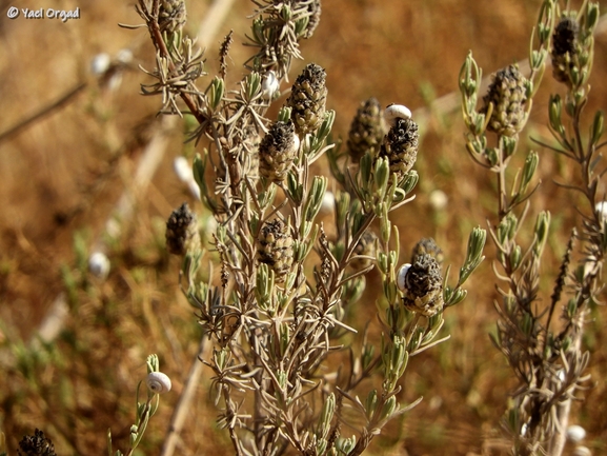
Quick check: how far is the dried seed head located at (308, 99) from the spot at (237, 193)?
44 millimeters
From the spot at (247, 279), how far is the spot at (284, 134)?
58 millimeters
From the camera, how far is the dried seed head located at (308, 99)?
311 millimeters
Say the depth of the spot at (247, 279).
329 millimeters
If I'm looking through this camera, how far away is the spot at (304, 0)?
328 millimeters
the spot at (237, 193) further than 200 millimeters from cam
yes
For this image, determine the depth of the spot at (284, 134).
298 millimeters
